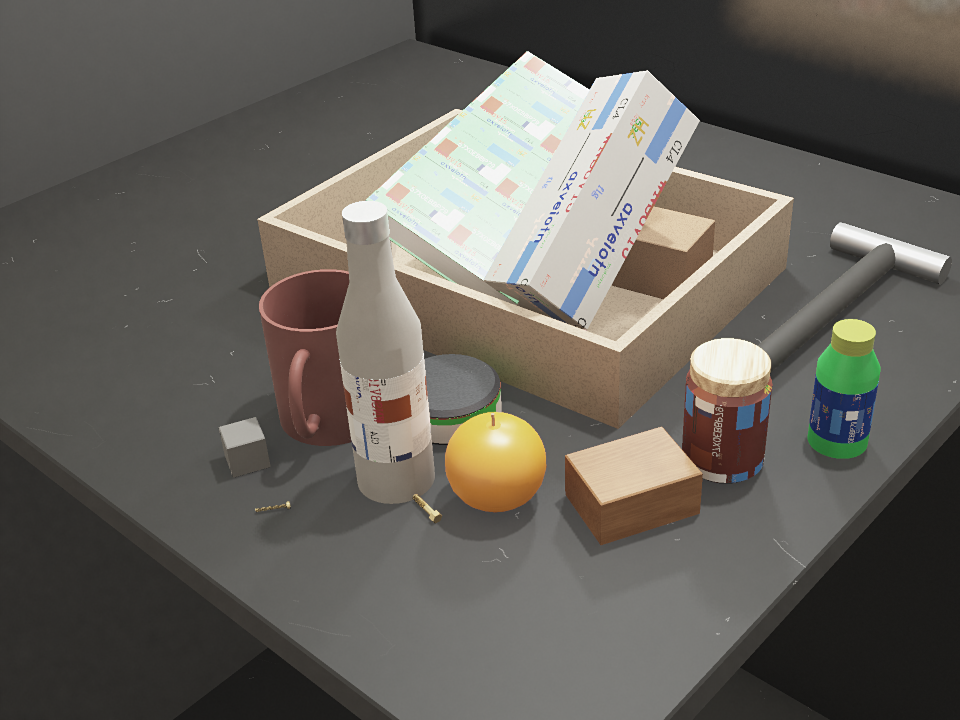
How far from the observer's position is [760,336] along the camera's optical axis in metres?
1.06

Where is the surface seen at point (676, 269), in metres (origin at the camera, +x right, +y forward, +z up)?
(0.178, 1.082, 0.082)

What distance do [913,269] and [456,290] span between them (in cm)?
43.7

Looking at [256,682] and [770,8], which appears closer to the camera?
[770,8]

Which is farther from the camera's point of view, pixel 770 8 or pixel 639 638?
pixel 770 8

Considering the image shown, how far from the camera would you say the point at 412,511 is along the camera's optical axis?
0.89m

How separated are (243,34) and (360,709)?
99.5 cm

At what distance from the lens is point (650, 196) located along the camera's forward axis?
3.279ft

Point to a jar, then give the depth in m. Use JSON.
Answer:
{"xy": [727, 409], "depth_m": 0.852}

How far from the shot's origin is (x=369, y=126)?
147.2 centimetres

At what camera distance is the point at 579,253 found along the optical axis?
0.97 metres

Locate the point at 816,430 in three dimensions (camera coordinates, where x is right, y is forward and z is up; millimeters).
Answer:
(257, 916, -54)

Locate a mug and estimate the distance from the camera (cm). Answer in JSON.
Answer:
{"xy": [307, 355], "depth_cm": 90.3}

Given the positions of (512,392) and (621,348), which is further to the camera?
(512,392)

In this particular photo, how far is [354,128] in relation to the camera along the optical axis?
1.47 metres

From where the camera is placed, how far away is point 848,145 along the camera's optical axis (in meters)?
1.34

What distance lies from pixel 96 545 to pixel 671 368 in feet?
3.12

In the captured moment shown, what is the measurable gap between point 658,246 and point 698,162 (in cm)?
30.3

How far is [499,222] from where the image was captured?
3.436 feet
